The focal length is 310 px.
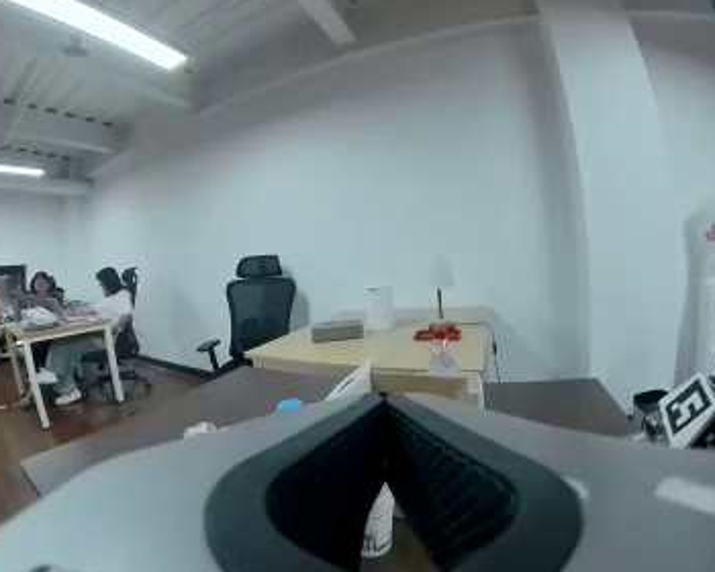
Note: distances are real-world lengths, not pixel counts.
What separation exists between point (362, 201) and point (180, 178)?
1909 mm

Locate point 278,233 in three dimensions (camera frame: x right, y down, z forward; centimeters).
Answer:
(-59.7, -38.5, 228.9)

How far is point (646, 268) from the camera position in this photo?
1.213 metres

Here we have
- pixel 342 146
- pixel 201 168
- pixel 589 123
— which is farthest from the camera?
pixel 201 168

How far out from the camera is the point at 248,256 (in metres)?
2.439

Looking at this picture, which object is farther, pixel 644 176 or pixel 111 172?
pixel 111 172

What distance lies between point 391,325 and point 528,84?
1.633m

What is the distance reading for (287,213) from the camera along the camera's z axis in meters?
2.235

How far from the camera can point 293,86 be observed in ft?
6.751

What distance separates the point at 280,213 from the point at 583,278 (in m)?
2.049

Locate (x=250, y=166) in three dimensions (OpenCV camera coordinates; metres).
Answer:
(-0.872, -0.936, 2.310)

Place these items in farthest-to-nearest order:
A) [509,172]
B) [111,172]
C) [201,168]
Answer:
[111,172], [201,168], [509,172]

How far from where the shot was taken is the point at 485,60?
1.506m

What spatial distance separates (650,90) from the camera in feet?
3.358

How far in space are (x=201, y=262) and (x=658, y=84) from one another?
3.666 metres

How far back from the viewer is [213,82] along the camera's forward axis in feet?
7.594

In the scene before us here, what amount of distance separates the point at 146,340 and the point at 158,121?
2.403m

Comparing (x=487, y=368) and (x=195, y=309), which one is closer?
(x=487, y=368)

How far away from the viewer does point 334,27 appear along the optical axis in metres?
1.614

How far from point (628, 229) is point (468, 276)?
933 millimetres

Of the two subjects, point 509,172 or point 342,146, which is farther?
point 342,146

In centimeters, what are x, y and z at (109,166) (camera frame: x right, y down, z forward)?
(-320.2, -141.8, 323.4)

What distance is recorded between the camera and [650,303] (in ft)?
4.030
